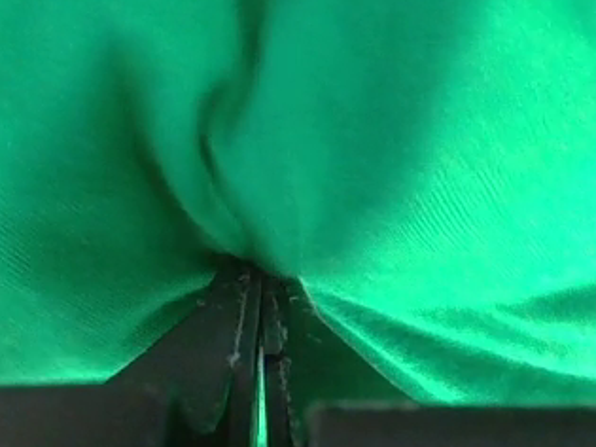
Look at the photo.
Compute the norm of the vector from the spot at pixel <296, 177> to the spot at pixel <572, 313>. Measure in inches. -> 2 inches
Distance from camera to the spot at pixel <296, 177>: does it exceed 9 inches? -> no
In this picture, how far from the camera is the spot at pixel <339, 141> in inches? -> 4 inches
the depth at the spot at pixel <407, 44> in inches? -> 4 inches
Distance of the spot at pixel <595, 57> from the lens in inches? -> 4 inches
distance camera the spot at pixel <572, 313>
Measure in inches. -> 5 inches
Along the viewing direction, how far away is the spot at pixel <364, 137> in inches? -> 4 inches
depth from camera for the spot at pixel <481, 269>
Measure in inches. -> 5 inches
